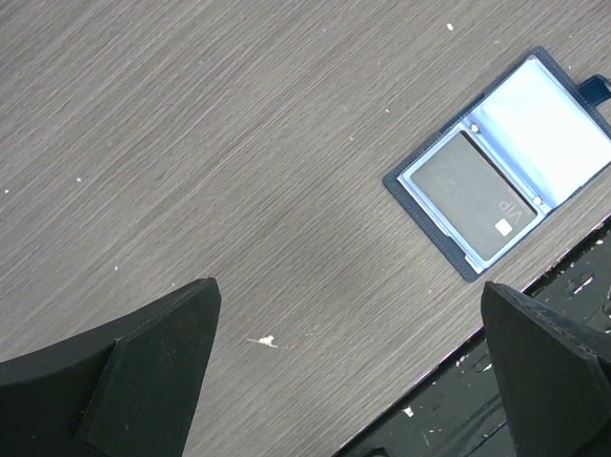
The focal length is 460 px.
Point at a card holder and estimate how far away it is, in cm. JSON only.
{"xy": [506, 163], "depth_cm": 33.6}
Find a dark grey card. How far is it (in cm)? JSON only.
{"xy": [466, 194], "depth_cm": 33.5}
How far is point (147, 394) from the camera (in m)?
0.098
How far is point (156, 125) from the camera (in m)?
0.343
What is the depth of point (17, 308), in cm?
34.3
